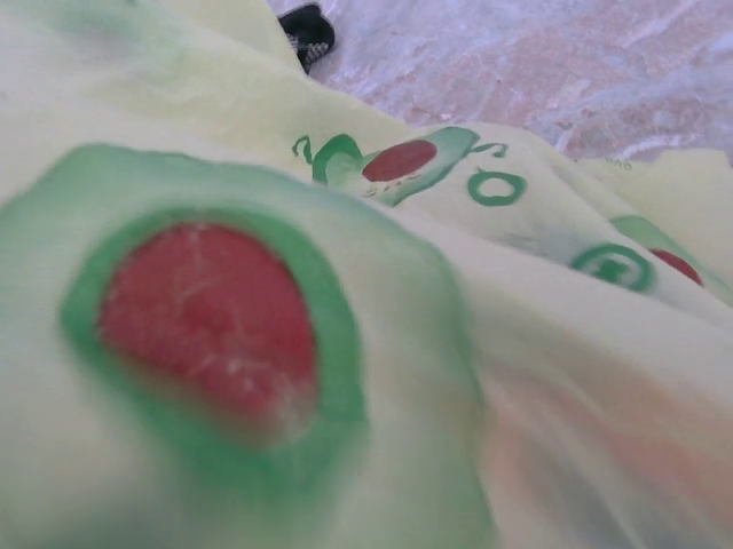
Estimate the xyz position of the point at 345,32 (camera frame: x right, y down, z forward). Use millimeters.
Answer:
(-24, -225, 412)

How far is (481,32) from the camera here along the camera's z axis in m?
0.34

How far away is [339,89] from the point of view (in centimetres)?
38.1

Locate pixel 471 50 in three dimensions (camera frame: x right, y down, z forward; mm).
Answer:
(75, -168, 333)

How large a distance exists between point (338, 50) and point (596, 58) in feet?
0.73

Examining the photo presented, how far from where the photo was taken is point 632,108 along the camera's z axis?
0.26 meters

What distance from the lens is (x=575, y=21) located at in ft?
0.99

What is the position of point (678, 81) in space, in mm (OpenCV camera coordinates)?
(176, -111, 254)

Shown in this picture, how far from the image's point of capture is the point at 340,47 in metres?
0.41

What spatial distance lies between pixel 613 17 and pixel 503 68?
7.3 centimetres

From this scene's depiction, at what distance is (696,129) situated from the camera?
23.8 cm

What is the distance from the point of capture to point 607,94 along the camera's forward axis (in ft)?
0.89

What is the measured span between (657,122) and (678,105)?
0.048 feet

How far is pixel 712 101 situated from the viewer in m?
0.24

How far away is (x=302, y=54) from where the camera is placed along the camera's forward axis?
0.40 meters
